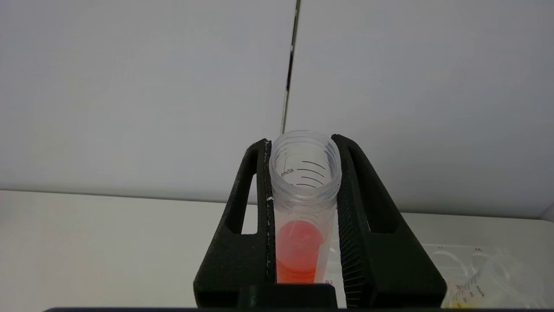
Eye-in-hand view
depth order the test tube near (303, 203) vs pixel (454, 167) - farther: Pixel (454, 167)
pixel (78, 176) z distance from camera: 34.4 cm
closest to lens, pixel (214, 47) or pixel (96, 219): Pixel (214, 47)
pixel (264, 19) vs pixel (249, 103) nearer: Pixel (264, 19)
pixel (91, 49) depth from viewpoint: 24.9 cm
